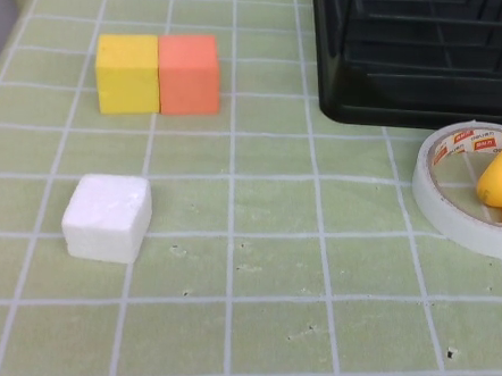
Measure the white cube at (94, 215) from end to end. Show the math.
Physical span ≈ 4.4 cm
Opposite edges: (64, 212), (149, 222)
Apparent span = √((149 - 64)² + (222 - 212)²) = 86 px
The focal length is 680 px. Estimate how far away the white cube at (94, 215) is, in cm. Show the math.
Depth = focal length · physical span / apparent span = 680 · 4.4 / 86 = 34.8 cm
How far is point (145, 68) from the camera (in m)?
0.422
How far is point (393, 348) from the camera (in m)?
0.334
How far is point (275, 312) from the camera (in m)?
0.342
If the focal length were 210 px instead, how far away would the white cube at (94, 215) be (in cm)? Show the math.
Depth = focal length · physical span / apparent span = 210 · 4.4 / 86 = 10.7 cm
